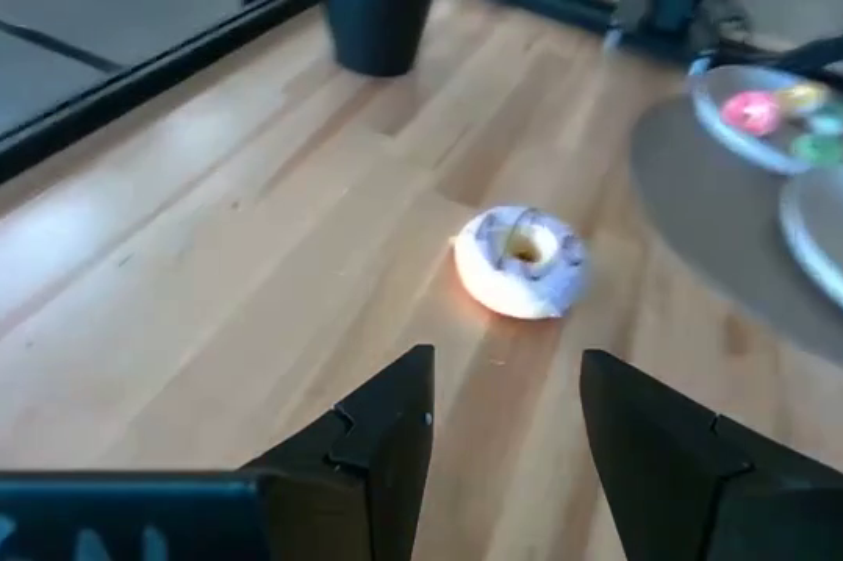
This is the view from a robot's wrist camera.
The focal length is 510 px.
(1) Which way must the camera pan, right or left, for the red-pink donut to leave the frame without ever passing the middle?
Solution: Left.
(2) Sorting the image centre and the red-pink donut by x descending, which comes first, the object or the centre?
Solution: The object.
